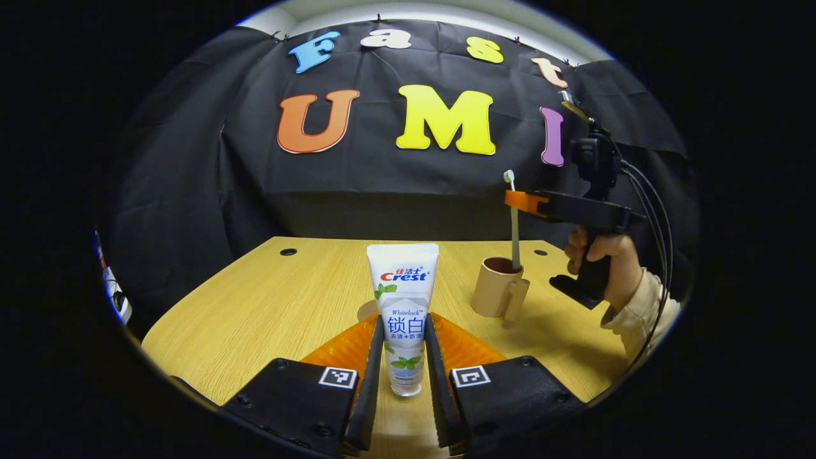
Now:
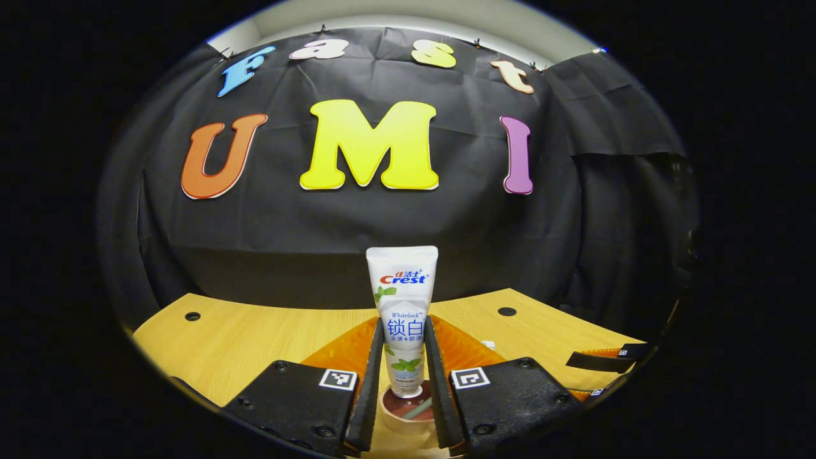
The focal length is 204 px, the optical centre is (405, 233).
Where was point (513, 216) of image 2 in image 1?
[549, 179]
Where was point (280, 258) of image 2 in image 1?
[380, 197]
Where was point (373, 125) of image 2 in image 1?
[449, 106]
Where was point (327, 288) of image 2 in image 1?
[414, 221]
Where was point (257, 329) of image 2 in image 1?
[359, 250]
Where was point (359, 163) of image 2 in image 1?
[440, 132]
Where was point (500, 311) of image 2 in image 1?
[535, 251]
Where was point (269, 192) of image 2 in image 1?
[371, 148]
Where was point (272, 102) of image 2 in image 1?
[359, 81]
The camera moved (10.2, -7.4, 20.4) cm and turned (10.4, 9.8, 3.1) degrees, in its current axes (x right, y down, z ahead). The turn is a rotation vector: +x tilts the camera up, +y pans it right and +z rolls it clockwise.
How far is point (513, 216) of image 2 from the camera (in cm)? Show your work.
Same point in image 1: (549, 179)
Lens distortion: too large to triangulate
Depth ≈ 58.2 cm
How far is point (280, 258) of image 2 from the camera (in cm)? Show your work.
Same point in image 1: (380, 197)
Lens distortion: too large to triangulate
Depth ≈ 40.7 cm
